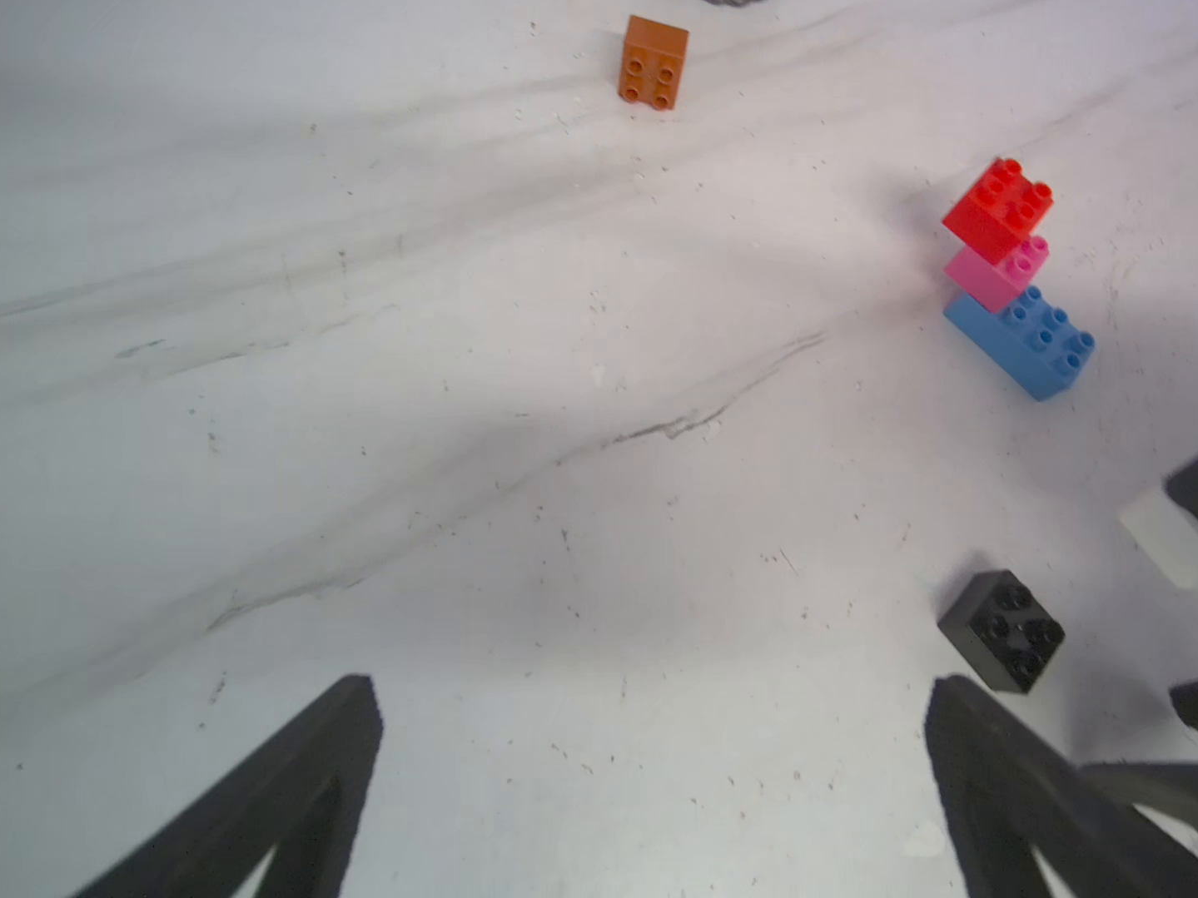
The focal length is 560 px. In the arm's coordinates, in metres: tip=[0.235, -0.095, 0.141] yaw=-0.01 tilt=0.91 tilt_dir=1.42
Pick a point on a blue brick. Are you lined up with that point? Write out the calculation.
Blue brick: at (1031, 341)
Spot straight below the gripper: (601, 685)
Error right in the image: about 0.198 m
Error up in the image: about 0.138 m
Image right, in the arm's axes = (cos(yaw), sin(yaw)) = (cos(-0.01), sin(-0.01)) = (1.000, -0.010)
Image up, in the arm's axes = (-sin(yaw), cos(yaw)) = (0.010, 1.000)
Move = error right * image right + error up * image up = 0.198 * (1.000, -0.010) + 0.138 * (0.010, 1.000) = (0.199, 0.136) m
Goal = tip + move = (0.235, -0.095) + (0.199, 0.136) = (0.434, 0.041) m
Distance to move = sqrt(0.199^2 + 0.136^2) = 0.241 m
Lined up (within 0.02 m)? 0.241 >= 0.02, so no
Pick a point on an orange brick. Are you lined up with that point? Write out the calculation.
Orange brick: at (653, 42)
Spot straight below the gripper: (601, 685)
Error right in the image: about 0.011 m
Error up in the image: about 0.273 m
Image right, in the arm's axes = (cos(yaw), sin(yaw)) = (cos(-0.01), sin(-0.01)) = (1.000, -0.010)
Image up, in the arm's axes = (-sin(yaw), cos(yaw)) = (0.010, 1.000)
Move = error right * image right + error up * image up = 0.011 * (1.000, -0.010) + 0.273 * (0.010, 1.000) = (0.014, 0.273) m
Goal = tip + move = (0.235, -0.095) + (0.014, 0.273) = (0.249, 0.178) m
Distance to move = sqrt(0.014^2 + 0.273^2) = 0.273 m
Lined up (within 0.02 m)? 0.273 >= 0.02, so no
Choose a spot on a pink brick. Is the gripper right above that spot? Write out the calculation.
Pink brick: at (992, 282)
Spot straight below the gripper: (601, 685)
Error right in the image: about 0.172 m
Error up in the image: about 0.158 m
Image right, in the arm's axes = (cos(yaw), sin(yaw)) = (cos(-0.01), sin(-0.01)) = (1.000, -0.010)
Image up, in the arm's axes = (-sin(yaw), cos(yaw)) = (0.010, 1.000)
Move = error right * image right + error up * image up = 0.172 * (1.000, -0.010) + 0.158 * (0.010, 1.000) = (0.174, 0.156) m
Goal = tip + move = (0.235, -0.095) + (0.174, 0.156) = (0.409, 0.061) m
Distance to move = sqrt(0.174^2 + 0.156^2) = 0.234 m
Lined up (within 0.02 m)? 0.234 >= 0.02, so no
